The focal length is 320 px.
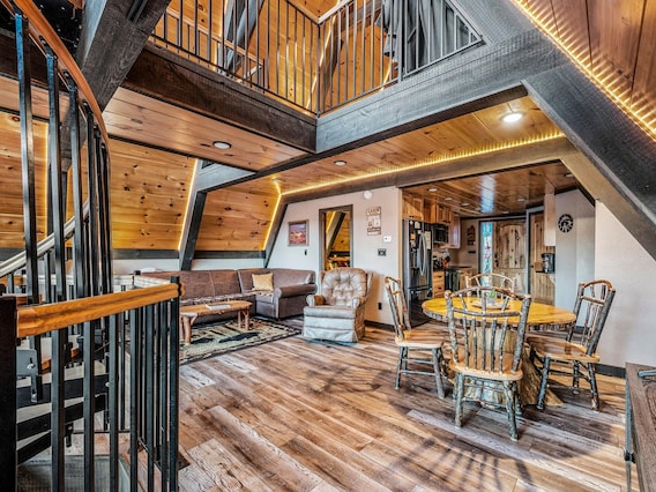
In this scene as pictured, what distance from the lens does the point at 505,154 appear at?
343cm

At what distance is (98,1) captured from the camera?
4.88 feet

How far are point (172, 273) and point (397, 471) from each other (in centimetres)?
501

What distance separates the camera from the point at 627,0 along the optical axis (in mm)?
983

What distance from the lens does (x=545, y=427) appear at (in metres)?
2.09

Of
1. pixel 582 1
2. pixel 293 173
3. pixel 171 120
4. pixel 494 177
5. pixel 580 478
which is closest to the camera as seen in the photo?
pixel 582 1

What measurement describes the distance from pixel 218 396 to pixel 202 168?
341 cm

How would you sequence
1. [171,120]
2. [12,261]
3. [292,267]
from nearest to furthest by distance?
[12,261] → [171,120] → [292,267]

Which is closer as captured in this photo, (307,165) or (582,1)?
(582,1)

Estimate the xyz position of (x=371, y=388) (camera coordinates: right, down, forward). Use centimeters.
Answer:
(39, 125, 278)

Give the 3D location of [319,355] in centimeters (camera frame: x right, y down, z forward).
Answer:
(-9, 126, 370)

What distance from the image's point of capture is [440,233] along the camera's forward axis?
5.80 metres

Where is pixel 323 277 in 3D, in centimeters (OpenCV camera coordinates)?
(-5, 50, 499)

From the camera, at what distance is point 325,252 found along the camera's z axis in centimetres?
599

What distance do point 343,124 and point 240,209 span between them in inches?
140

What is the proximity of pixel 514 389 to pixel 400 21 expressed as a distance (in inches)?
120

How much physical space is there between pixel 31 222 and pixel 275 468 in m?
1.67

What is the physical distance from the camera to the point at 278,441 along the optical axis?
2054 millimetres

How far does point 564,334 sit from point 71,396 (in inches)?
225

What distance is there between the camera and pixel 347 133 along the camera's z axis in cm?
281

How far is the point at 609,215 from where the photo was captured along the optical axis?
291 centimetres

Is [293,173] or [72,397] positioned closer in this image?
[72,397]

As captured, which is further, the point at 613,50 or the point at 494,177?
the point at 494,177
